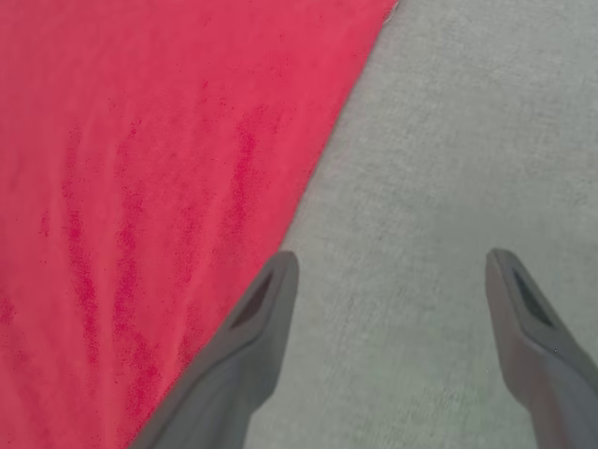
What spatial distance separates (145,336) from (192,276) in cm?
3.6

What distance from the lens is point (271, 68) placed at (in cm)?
27.4

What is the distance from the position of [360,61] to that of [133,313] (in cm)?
18.4

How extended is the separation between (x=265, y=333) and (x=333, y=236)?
15.9 cm

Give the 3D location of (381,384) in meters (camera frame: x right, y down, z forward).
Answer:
(0.039, 0.076, 0.222)

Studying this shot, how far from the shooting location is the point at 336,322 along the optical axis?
23.3 cm

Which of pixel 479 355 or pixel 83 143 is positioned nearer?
pixel 479 355

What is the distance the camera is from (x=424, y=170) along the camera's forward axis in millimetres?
241

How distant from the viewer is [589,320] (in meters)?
0.210

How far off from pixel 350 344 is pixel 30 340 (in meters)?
0.166

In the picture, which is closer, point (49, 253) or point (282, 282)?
point (282, 282)

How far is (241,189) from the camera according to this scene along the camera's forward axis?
25.7 cm

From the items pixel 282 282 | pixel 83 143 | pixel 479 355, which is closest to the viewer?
pixel 282 282

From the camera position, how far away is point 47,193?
0.281 m

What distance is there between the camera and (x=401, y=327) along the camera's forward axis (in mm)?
226

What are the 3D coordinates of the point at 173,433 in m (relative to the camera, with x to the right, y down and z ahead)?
(-0.016, 0.028, 0.067)

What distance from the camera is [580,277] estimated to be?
0.215m

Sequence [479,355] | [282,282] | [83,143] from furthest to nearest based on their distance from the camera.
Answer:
1. [83,143]
2. [479,355]
3. [282,282]

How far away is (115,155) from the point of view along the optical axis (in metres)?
0.278

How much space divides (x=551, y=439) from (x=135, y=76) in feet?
0.948

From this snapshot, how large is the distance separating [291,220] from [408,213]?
6.2 cm

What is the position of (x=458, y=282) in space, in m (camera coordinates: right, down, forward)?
(0.079, 0.029, 0.225)
